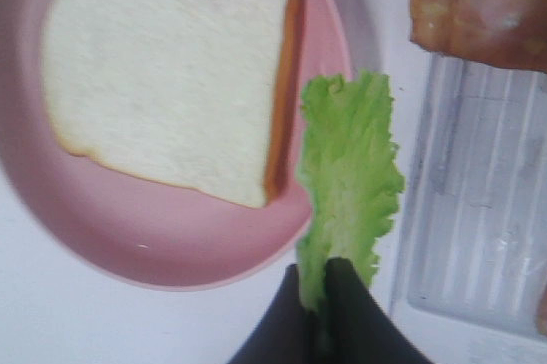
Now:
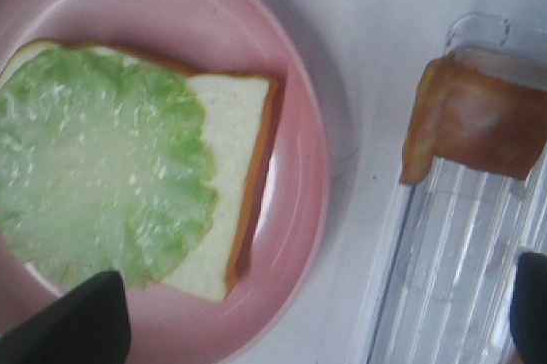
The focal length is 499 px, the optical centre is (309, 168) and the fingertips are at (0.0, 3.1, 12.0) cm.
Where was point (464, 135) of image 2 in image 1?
[487, 35]
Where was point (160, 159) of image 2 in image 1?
[193, 74]
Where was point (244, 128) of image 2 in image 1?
[267, 39]
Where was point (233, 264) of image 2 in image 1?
[270, 176]
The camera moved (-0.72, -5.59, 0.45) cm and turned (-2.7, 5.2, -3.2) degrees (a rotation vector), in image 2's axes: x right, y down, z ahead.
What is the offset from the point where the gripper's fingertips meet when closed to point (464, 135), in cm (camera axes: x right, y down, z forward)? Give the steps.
Match in image 1: (487, 35)
Lens distortion: small
Without the rotation = (487, 35) rotated by (2.7, -5.2, 3.2) degrees = (447, 22)
Shift in y = 22 - 135 = -113 px
Pixels from centre = 22 - 168 = -146 px
Depth = (focal length · move down - pixels from centre · move ahead) / shift = (499 · (-5.59) - (-146) · 0.45) / (-113) = (-2789.41 - (-65.7)) / (-113) = -2723.71 / (-113) = 24.1 cm
Right of the camera = (x - centre x) · depth / focal length = (464 - 309) · 24.1 / 499 = 7.5 cm
Down from the camera = (y - centre y) · depth / focal length = (135 - 168) · 24.1 / 499 = -1.6 cm
Offset = (right, down, depth) - fingertips = (7.5, -1.6, 24.1) - (0.0, 3.1, 12.0) = (7.5, -4.7, 12.1) cm
Would the fingertips close on that exact spot? no
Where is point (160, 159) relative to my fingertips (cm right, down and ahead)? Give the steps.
Match in image 1: (193, 74)
Lens distortion: small
Without the rotation = (193, 74) rotated by (2.7, -5.2, 3.2) degrees = (149, 39)
Shift in y = 39 - 159 = -120 px
Pixels from centre = 39 - 168 = -129 px
Depth = (focal length · move down - pixels from centre · move ahead) / shift = (499 · (-5.59) - (-129) · 0.45) / (-120) = (-2789.41 - (-58.05)) / (-120) = -2731.36 / (-120) = 22.8 cm
Right of the camera = (x - centre x) · depth / focal length = (160 - 309) · 22.8 / 499 = -6.8 cm
Down from the camera = (y - centre y) · depth / focal length = (159 - 168) · 22.8 / 499 = -0.4 cm
Offset = (right, down, depth) - fingertips = (-6.8, -0.4, 22.8) - (0.0, 3.1, 12.0) = (-6.8, -3.5, 10.8) cm
Would the fingertips close on that exact spot? no
